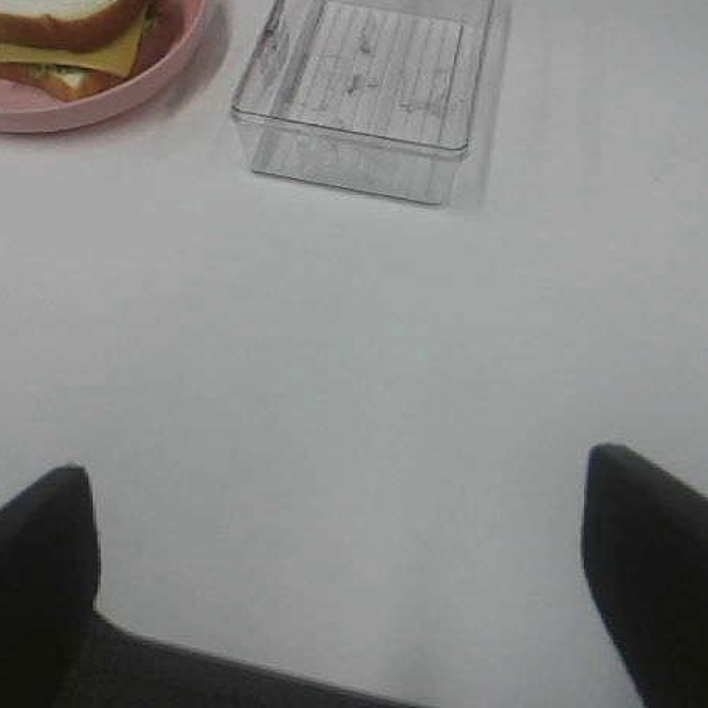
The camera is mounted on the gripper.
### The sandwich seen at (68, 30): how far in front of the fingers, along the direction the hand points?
Roughly 38.3 cm.

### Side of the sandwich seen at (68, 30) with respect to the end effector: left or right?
Left!

